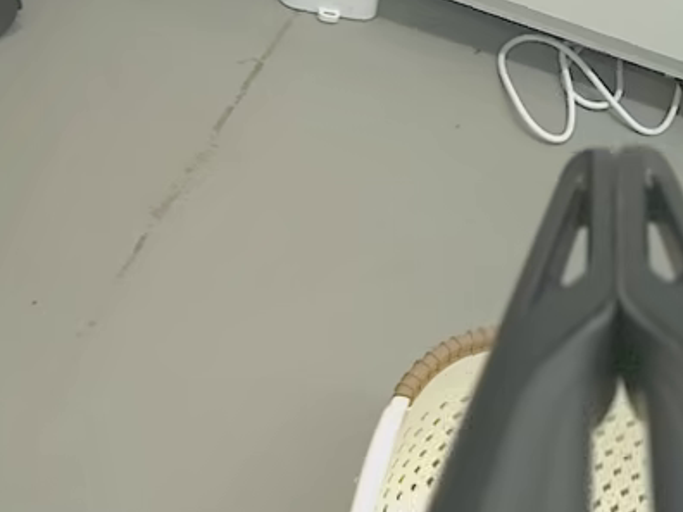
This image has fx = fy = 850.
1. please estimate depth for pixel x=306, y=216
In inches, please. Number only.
27.1
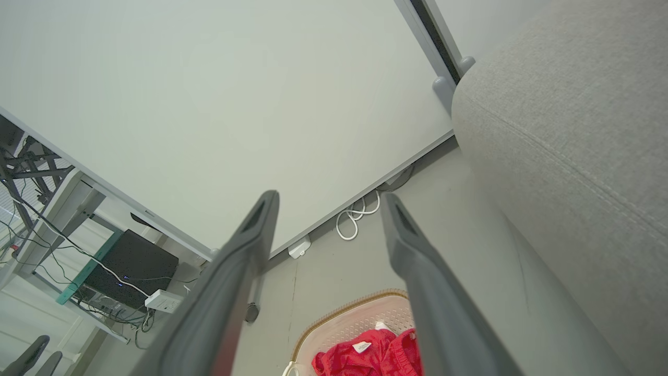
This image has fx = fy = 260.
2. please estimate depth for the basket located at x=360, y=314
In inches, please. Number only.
19.7
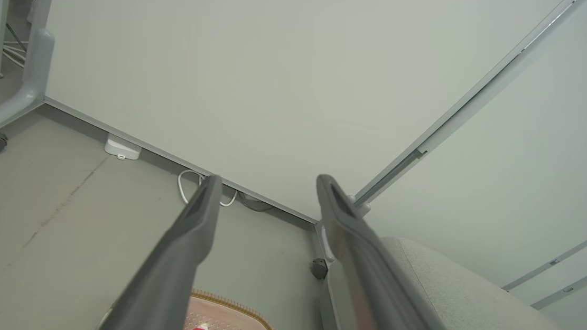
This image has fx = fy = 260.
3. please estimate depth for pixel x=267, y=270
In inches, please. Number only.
29.8
